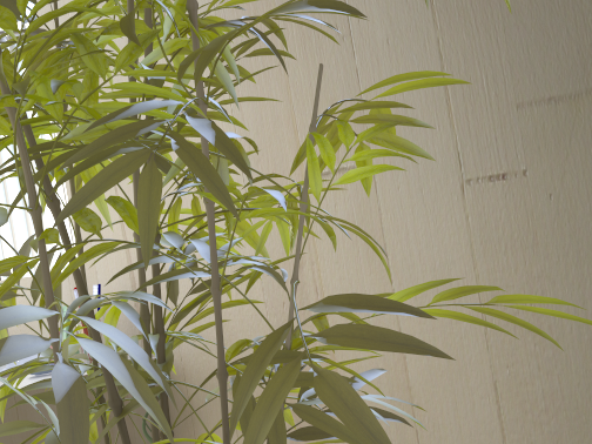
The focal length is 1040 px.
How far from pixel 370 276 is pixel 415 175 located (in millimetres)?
195

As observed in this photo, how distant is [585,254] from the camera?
123cm

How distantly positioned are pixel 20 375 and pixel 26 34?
0.40 meters

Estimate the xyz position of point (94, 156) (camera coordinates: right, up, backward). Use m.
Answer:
(-0.18, 0.06, -0.92)

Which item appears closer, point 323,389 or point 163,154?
point 323,389

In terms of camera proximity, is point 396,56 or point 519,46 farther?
point 396,56

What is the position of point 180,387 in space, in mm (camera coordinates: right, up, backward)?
(-242, -345, -2162)

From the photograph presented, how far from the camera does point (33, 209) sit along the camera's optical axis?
0.88 m

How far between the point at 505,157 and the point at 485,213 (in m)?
0.08

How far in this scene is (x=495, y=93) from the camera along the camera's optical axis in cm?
131

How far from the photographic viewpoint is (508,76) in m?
1.29

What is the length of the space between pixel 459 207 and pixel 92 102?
1.86ft

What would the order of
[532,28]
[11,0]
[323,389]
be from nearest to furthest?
1. [323,389]
2. [11,0]
3. [532,28]

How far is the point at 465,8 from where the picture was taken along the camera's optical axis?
1331 millimetres

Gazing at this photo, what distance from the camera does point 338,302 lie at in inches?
32.6

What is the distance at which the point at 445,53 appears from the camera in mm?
1372

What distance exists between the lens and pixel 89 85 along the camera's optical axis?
100 cm

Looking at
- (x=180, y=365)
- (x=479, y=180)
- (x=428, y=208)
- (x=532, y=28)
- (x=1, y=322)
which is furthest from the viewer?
(x=180, y=365)

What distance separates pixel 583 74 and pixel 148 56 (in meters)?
0.51

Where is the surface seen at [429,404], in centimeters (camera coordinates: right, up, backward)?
(19, -26, -150)

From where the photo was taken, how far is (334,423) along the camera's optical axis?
93 centimetres

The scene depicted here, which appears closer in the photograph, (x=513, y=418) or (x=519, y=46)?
(x=519, y=46)

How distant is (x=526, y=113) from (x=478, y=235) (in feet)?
0.60
